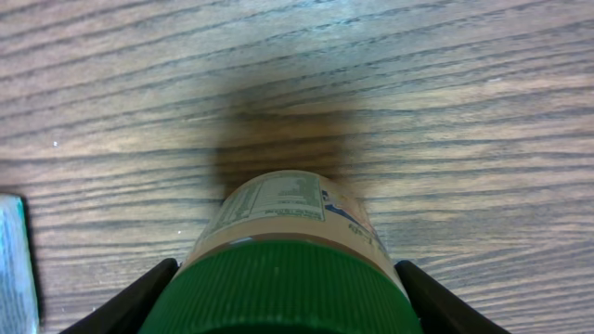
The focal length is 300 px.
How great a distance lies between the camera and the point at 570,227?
127 millimetres

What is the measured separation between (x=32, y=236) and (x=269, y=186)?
118 mm

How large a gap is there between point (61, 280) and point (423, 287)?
0.521 feet

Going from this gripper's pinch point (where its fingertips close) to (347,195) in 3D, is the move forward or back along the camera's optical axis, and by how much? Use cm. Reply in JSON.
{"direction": "forward", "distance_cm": 2.3}

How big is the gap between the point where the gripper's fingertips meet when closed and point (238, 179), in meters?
0.049

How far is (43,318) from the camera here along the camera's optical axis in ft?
0.477

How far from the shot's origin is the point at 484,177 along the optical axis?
0.404 feet

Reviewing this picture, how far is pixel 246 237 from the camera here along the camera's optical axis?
0.069 metres

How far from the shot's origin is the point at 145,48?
0.377 ft

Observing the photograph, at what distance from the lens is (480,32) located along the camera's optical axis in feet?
0.363

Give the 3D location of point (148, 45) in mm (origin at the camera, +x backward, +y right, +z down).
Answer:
(-115, -56, -46)

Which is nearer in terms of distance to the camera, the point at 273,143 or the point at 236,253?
the point at 236,253

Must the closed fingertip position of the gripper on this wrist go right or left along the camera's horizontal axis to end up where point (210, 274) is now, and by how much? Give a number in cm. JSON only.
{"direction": "left", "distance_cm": 1.7}

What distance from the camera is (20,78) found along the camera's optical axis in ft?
0.390

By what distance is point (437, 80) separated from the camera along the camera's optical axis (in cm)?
11.5

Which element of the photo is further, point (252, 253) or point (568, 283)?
point (568, 283)

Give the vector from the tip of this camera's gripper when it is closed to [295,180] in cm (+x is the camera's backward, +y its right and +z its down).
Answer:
(-1.4, 0.1, -2.9)

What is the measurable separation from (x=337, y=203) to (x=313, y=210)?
1.5 cm

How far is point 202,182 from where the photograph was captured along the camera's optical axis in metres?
0.127

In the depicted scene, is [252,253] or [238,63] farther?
[238,63]

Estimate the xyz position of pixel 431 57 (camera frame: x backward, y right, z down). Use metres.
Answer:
(-0.113, 0.052, -0.041)

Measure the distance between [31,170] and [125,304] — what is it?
0.104m

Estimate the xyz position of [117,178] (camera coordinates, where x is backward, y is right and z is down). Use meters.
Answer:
(-0.128, -0.076, 0.006)

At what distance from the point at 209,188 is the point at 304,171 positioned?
41 mm

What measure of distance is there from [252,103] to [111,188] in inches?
2.83
